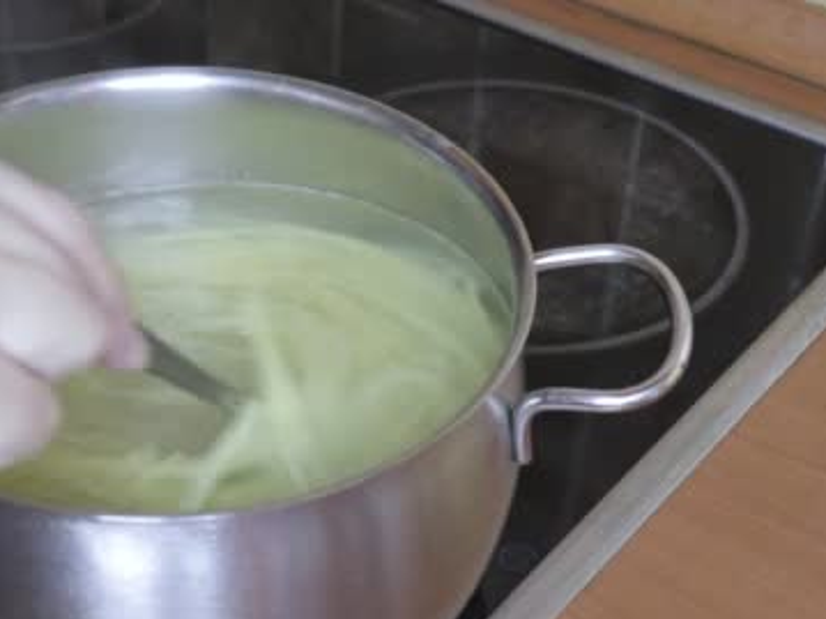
**Question:** Please work out how wide the cooktop burner ring near (615, 203) is. [m] Tell me briefly.
**Answer:** The cooktop burner ring near (615, 203) has a width of 0.150 m.

**Question:** How far is the pot rim near (341, 109) from where the picture was taken, in m? Tell me briefly.
**Answer:** Seen from the camera, the pot rim near (341, 109) lies at a depth of 0.779 m.

**Question:** the depth at the cooktop burner ring near (615, 203), in m? Tell me briefly.
**Answer:** The camera sees the cooktop burner ring near (615, 203) at a depth of 0.928 m.

**Question:** is the pot rim near (341, 109) over 0.1 m wide
**Answer:** yes

